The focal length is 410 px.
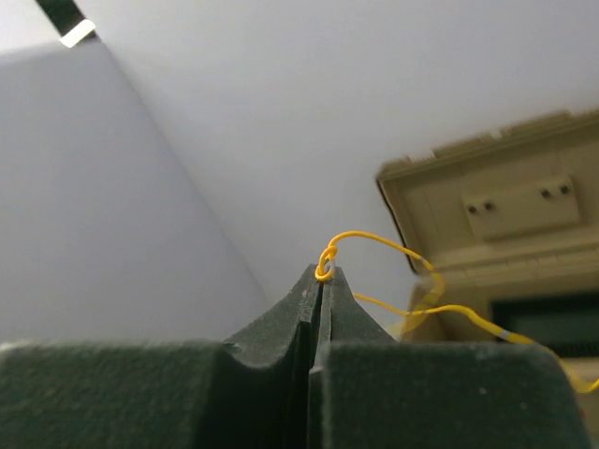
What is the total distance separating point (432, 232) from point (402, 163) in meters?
0.16

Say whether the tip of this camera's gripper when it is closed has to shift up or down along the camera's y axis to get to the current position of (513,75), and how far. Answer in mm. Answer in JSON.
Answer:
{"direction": "up", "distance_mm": 244}

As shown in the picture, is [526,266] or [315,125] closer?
[526,266]

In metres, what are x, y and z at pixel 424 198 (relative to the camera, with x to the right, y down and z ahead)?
(0.235, -0.048, 0.744)

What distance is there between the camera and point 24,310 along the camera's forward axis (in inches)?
31.30

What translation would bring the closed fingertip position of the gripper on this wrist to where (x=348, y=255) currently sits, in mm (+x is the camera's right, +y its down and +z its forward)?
(109, 56, 810)

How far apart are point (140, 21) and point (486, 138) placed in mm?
748

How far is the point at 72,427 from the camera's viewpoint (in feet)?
0.10

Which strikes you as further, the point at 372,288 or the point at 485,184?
the point at 372,288

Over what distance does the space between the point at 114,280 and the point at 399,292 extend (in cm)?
63.5

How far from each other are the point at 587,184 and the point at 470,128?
20.5 cm

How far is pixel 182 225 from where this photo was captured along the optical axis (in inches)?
42.00

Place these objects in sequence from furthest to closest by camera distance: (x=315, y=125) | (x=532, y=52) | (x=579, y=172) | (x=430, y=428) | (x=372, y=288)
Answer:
(x=372, y=288) > (x=315, y=125) > (x=579, y=172) > (x=532, y=52) > (x=430, y=428)

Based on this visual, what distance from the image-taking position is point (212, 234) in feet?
3.71

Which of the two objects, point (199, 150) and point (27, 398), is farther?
point (199, 150)

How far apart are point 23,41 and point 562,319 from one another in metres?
1.38

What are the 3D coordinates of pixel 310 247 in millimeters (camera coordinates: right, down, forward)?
(29, 56, 1001)

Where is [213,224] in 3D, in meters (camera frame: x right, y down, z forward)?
(-0.230, 0.001, 1.138)

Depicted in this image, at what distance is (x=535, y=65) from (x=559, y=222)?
25.8 centimetres

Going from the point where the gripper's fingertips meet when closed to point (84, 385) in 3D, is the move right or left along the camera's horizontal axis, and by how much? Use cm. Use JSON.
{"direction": "left", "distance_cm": 2.6}

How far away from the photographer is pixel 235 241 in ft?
3.73

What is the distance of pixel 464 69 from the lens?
2.008 feet

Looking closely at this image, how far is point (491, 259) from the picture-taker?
717mm

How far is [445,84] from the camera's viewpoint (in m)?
0.64

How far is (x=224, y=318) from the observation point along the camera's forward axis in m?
1.12

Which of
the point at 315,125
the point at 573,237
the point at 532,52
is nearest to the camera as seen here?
the point at 532,52

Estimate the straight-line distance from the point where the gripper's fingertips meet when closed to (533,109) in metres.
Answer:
0.60
